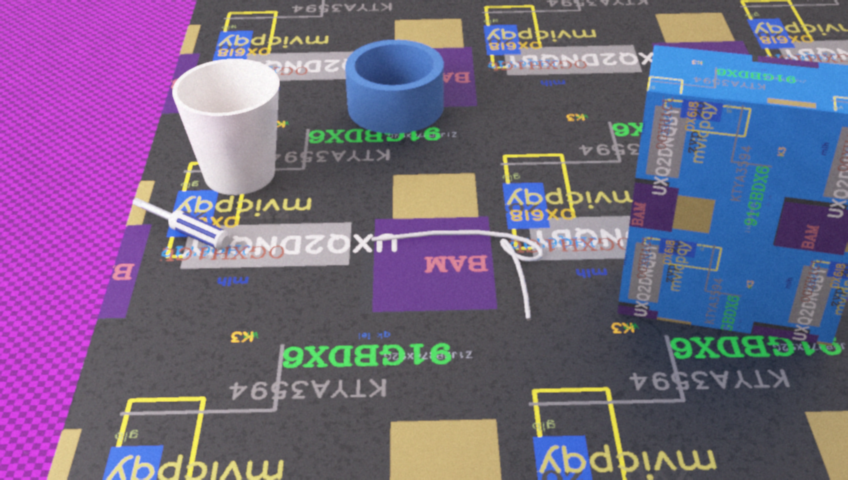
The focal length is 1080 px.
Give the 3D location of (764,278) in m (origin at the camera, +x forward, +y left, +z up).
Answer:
(0.773, -0.245, -0.028)

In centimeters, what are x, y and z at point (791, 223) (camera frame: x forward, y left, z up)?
(73.8, -25.2, 1.1)

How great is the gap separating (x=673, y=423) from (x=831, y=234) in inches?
6.64

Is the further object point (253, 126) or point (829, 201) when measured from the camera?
point (253, 126)

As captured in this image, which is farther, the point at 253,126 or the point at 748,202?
the point at 253,126

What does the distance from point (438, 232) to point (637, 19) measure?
43.0 cm

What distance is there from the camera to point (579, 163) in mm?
981

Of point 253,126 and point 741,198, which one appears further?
point 253,126

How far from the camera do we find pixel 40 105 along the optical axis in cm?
234.5

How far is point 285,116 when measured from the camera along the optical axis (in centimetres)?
104.9

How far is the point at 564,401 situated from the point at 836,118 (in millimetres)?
263

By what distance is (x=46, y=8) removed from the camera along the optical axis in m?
2.690

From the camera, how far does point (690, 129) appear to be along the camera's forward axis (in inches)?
27.97

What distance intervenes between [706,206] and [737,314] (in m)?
0.103

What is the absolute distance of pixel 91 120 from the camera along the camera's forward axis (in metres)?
2.296

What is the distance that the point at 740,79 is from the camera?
708mm

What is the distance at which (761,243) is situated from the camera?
75.5 cm
